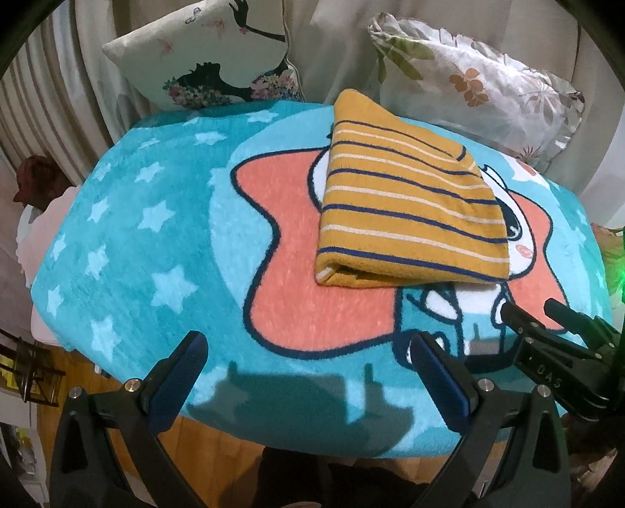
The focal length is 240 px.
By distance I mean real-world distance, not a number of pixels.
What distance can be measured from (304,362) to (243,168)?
247 mm

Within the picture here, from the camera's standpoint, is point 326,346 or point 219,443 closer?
point 326,346

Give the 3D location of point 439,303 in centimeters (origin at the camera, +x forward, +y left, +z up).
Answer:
(20.6, -12.4, -4.0)

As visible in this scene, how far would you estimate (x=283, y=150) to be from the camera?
30.9cm

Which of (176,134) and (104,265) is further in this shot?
(176,134)

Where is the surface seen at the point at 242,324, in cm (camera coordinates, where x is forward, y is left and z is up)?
(19.7, 5.8, -5.4)

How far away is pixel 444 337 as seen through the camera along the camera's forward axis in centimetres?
19.0

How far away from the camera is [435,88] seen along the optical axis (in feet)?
0.952

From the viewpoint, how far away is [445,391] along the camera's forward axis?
0.226 ft

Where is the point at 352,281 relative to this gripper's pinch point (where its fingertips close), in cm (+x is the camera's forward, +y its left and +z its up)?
(7.7, -3.8, 1.8)

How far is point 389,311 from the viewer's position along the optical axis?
0.668 ft

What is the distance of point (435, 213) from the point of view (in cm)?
20.3

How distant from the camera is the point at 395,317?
0.658 feet

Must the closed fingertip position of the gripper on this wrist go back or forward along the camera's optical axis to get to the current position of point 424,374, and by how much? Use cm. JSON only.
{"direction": "back", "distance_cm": 4.2}

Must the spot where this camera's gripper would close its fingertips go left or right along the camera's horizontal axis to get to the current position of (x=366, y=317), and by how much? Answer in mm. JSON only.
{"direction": "right", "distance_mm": 49}

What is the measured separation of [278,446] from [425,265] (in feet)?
0.637

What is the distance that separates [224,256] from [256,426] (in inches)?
6.35

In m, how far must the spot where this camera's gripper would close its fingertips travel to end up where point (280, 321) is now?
0.075

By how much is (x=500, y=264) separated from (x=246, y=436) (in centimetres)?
28.6

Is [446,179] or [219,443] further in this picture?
[219,443]

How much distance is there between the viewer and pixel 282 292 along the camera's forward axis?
0.212 m

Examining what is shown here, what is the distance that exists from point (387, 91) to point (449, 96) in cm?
11.4

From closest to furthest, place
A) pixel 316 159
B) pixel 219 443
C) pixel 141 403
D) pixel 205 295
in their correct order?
pixel 141 403 → pixel 205 295 → pixel 316 159 → pixel 219 443

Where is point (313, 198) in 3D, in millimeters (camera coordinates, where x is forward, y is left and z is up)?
(265, -4, 72)

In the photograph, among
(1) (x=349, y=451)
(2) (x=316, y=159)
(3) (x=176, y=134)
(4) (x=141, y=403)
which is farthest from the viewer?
(3) (x=176, y=134)

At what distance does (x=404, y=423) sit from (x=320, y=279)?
145mm

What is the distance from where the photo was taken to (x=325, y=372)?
17.9cm
